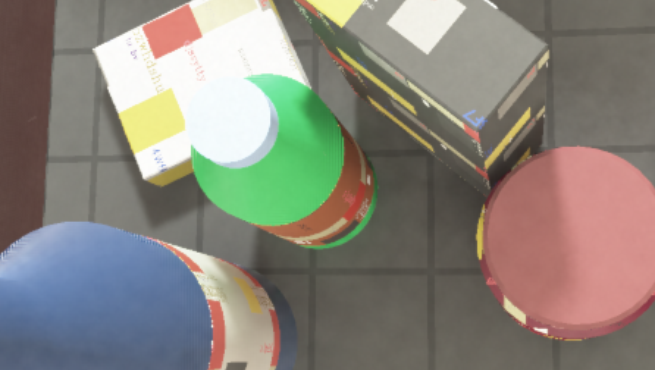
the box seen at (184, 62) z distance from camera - 54.3 cm
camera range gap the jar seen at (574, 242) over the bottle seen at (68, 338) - 10.4 cm
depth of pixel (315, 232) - 48.6 cm
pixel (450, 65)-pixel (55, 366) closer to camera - Pixel (55, 366)
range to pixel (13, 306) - 29.7 cm
